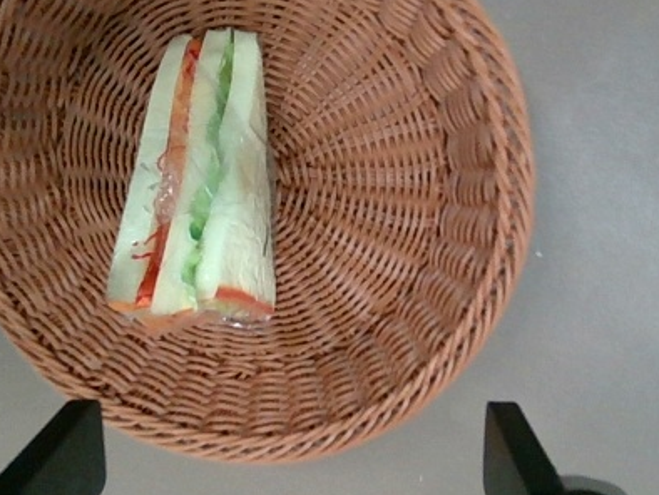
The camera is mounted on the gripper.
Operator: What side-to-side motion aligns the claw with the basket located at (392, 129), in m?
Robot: Right: 0.037 m.
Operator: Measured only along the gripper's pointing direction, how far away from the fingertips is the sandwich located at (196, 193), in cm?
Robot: 11.6 cm.
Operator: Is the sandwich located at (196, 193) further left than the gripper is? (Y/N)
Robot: Y.
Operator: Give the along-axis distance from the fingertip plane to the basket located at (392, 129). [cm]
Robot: 18.8 cm.
